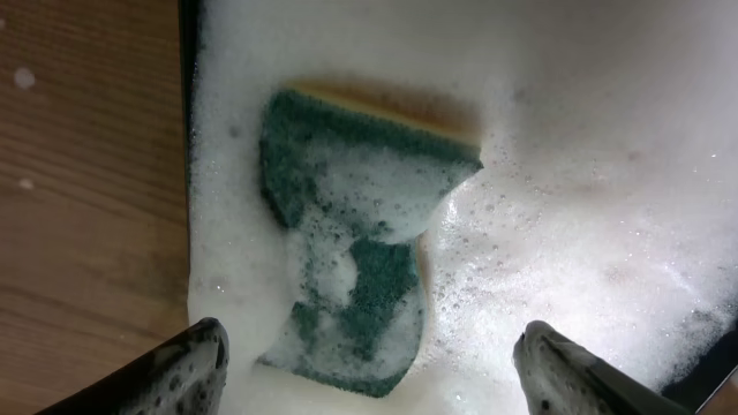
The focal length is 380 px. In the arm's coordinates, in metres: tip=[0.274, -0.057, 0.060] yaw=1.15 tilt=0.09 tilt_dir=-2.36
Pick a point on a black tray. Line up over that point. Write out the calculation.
Black tray: at (698, 391)
Going straight down, the gripper lands at: (384, 220)
Gap right in the picture ≈ 0.157 m
Gap up in the picture ≈ -0.084 m
Picture right, in the arm's axes = (cos(yaw), sin(yaw)) = (cos(1.15), sin(1.15)) = (0.408, 0.913)
Picture up, in the arm's axes = (-sin(yaw), cos(yaw)) = (-0.913, 0.408)
Move = gap right · picture right + gap up · picture up = 0.157 · (0.408, 0.913) + (-0.084) · (-0.913, 0.408) = (0.141, 0.109) m
Goal = tip + move = (0.274, -0.057) + (0.141, 0.109) = (0.415, 0.052) m
Distance to move = √(0.141² + 0.109²) = 0.178 m
Lined up to begin with (within 0.02 m)? 0.178 ≥ 0.02, so no
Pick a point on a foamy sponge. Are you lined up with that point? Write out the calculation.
Foamy sponge: at (362, 165)
Going straight down, the gripper lands at: (384, 220)
Gap right in the picture ≈ -0.009 m
Gap up in the picture ≈ 0.027 m
Picture right, in the arm's axes = (cos(yaw), sin(yaw)) = (cos(1.15), sin(1.15)) = (0.408, 0.913)
Picture up, in the arm's axes = (-sin(yaw), cos(yaw)) = (-0.913, 0.408)
Move = gap right · picture right + gap up · picture up = -0.009 · (0.408, 0.913) + 0.027 · (-0.913, 0.408) = (-0.028, 0.003) m
Goal = tip + move = (0.274, -0.057) + (-0.028, 0.003) = (0.246, -0.054) m
Distance to move = √((-0.028)² + 0.003²) = 0.028 m
Lined up (within 0.02 m)? 0.028 ≥ 0.02, so no
